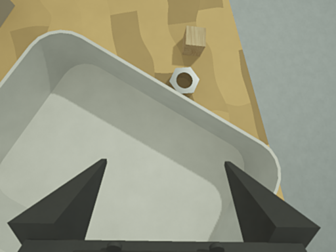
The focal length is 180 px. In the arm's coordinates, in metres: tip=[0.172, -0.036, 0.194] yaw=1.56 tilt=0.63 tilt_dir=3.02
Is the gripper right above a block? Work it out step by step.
Block: at (193, 41)
Going straight down, the gripper lands at: (156, 153)
Offset right in the image ≈ 0.047 m
Offset up in the image ≈ 0.164 m
Image right, in the arm's axes = (cos(yaw), sin(yaw)) = (cos(1.56), sin(1.56)) = (0.011, 1.000)
Image up, in the arm's axes = (-sin(yaw), cos(yaw)) = (-1.000, 0.011)
Move = offset right × image right + offset up × image up = 0.047 × (0.011, 1.000) + 0.164 × (-1.000, 0.011) = (-0.163, 0.049) m
Target = tip + move = (0.172, -0.036) + (-0.163, 0.049) = (0.009, 0.013) m
Length of the move = √((-0.163)² + 0.049²) = 0.170 m
Lined up (within 0.02 m)? 0.170 ≥ 0.02, so no
